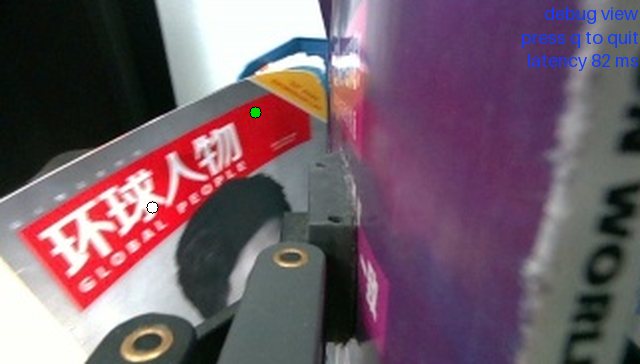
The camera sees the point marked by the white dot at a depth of 24.7 cm.
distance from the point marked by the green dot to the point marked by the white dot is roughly 8.7 cm
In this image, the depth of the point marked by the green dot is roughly 28.0 cm.
